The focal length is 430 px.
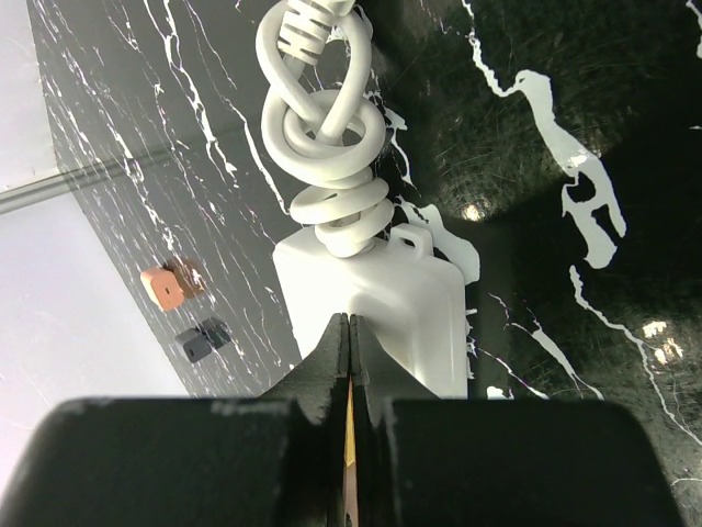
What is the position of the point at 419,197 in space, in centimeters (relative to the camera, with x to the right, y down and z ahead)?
(2.2, -2.4, 14.5)

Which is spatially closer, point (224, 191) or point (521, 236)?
point (521, 236)

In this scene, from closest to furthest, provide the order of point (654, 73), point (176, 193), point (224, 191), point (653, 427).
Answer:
1. point (654, 73)
2. point (653, 427)
3. point (224, 191)
4. point (176, 193)

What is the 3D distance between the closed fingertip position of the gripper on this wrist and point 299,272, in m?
0.029

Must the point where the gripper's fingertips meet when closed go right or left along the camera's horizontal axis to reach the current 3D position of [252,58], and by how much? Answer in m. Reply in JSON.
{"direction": "left", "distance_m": 0.041}

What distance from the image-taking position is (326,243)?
0.143m

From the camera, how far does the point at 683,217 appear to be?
0.295 ft

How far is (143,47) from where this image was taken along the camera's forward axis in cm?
26.0

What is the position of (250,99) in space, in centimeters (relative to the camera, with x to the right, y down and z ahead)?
(-4.8, -7.7, 19.6)

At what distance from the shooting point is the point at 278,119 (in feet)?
0.413

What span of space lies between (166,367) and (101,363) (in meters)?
0.120

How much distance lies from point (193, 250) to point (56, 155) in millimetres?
567

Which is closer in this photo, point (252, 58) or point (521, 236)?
point (521, 236)

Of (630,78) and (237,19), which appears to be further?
(237,19)

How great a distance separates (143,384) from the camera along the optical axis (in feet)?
2.864

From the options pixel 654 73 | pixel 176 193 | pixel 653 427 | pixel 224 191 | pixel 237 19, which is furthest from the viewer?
pixel 176 193

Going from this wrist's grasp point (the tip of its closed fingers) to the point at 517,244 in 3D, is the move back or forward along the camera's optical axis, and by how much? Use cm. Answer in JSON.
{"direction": "back", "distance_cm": 2.5}

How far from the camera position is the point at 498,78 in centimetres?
10.6

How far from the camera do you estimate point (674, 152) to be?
8.6 centimetres

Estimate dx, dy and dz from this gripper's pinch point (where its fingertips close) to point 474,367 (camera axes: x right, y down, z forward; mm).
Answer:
(47, 18, 15)

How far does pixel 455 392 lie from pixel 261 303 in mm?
182

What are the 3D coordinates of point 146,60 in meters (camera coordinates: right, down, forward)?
(-0.130, -0.129, 0.264)

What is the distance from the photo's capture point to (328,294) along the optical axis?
6.00 inches

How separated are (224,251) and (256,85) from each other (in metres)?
0.157

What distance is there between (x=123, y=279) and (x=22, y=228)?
206mm

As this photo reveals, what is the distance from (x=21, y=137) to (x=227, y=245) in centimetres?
58.6

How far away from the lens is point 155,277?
0.468m
